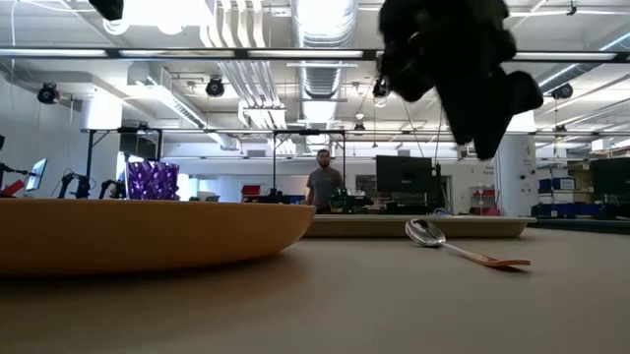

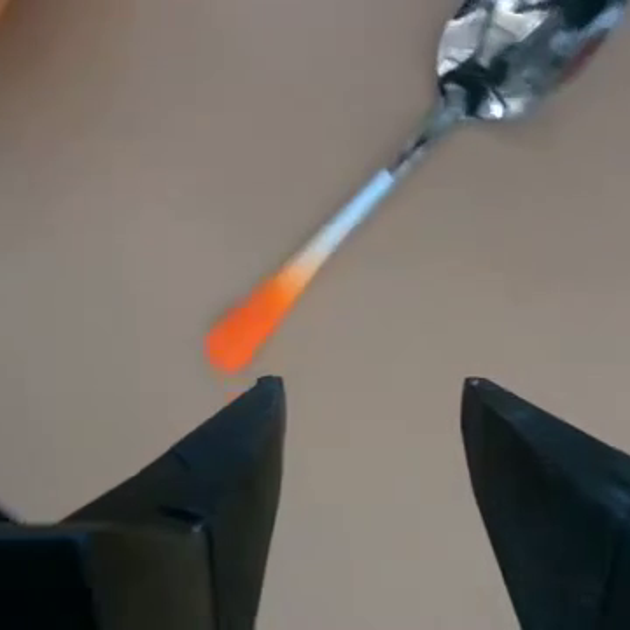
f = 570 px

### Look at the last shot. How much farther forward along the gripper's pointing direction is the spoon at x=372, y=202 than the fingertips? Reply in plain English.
Roughly 3 inches ahead of the tips.

